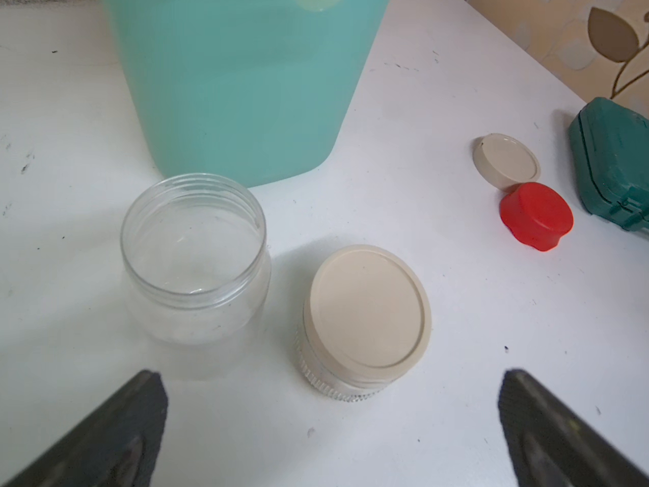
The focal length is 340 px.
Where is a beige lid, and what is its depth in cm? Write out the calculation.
Pixel: (366, 313)
Opposite edges: (304, 314), (430, 314)
Span in pixels = 430 - 304 = 126 px
True span ≈ 8.0 cm
Depth = focal length · true span / span in pixels = 340 · 8.0 / 126 = 21.6 cm
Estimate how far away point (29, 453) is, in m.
0.190
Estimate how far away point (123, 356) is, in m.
0.227
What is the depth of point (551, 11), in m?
0.680
